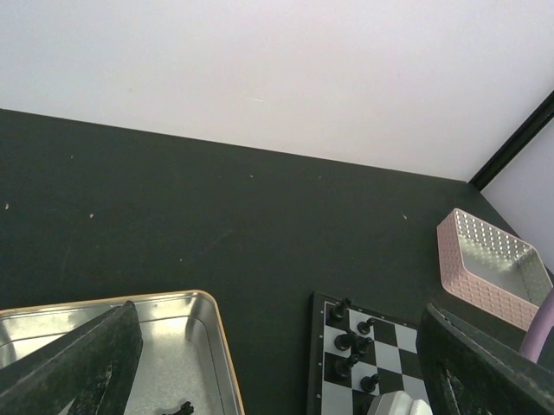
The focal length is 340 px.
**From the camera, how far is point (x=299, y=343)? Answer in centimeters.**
Looks like 37.7 centimeters.

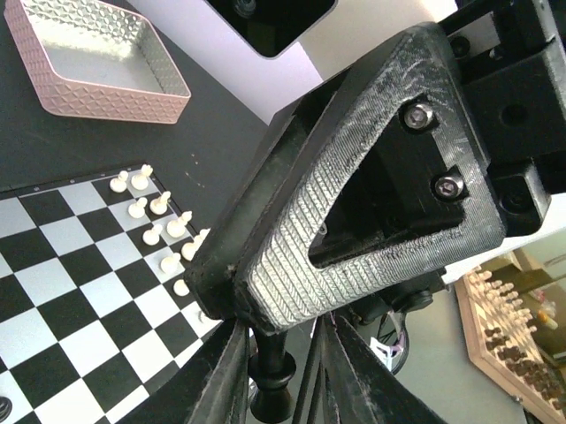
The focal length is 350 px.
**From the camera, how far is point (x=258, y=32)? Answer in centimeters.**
Looks like 12.8 centimeters.

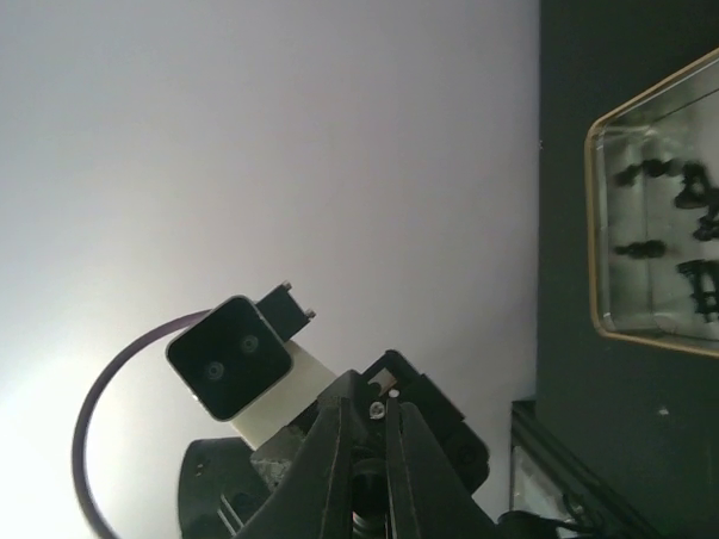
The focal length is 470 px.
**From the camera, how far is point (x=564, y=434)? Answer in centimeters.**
Looks like 57.4 centimeters.

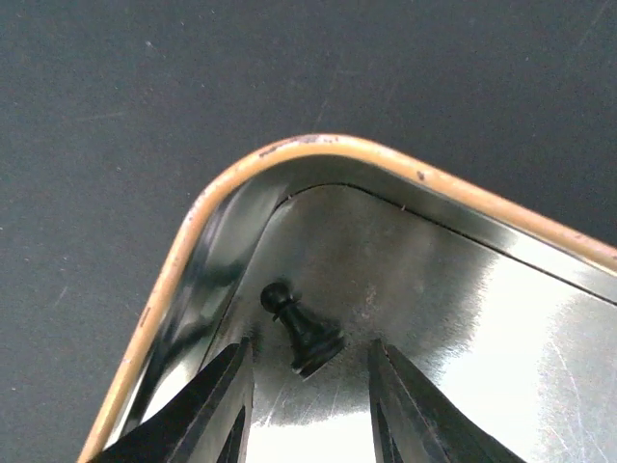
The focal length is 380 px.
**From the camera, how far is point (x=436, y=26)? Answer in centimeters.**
Looks like 10.2 centimeters.

